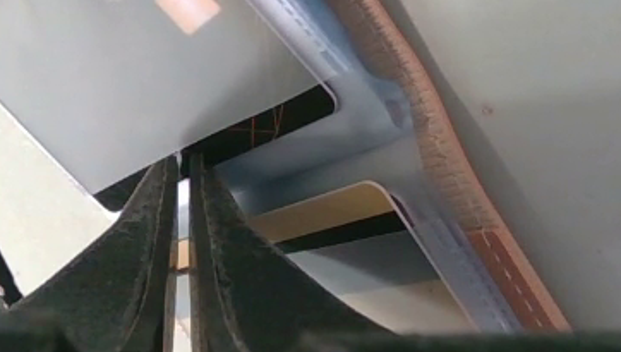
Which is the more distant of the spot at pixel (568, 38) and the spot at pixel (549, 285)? spot at pixel (549, 285)
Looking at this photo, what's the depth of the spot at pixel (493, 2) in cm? 10.2
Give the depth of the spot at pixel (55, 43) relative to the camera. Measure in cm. 14.1
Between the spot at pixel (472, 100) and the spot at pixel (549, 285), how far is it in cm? 3.3
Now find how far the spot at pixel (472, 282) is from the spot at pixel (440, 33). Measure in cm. 4.0
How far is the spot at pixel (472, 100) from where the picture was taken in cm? 11.2
